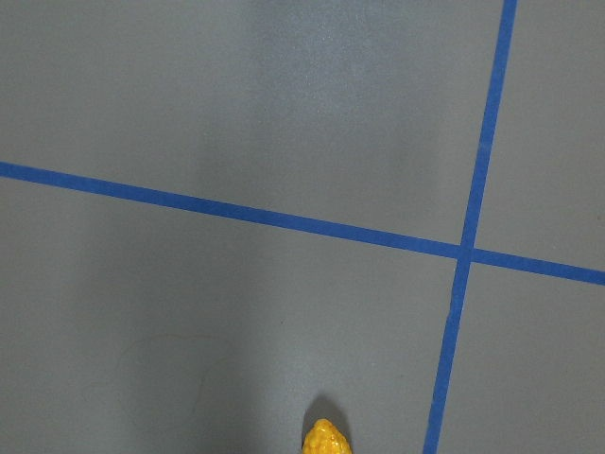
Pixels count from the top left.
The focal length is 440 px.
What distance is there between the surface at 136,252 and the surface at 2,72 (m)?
~0.154m
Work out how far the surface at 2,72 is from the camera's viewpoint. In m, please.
~0.299m
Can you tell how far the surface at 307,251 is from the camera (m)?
~0.309m
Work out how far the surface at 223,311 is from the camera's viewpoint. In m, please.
~0.307m
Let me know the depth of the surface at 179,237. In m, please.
~0.305m
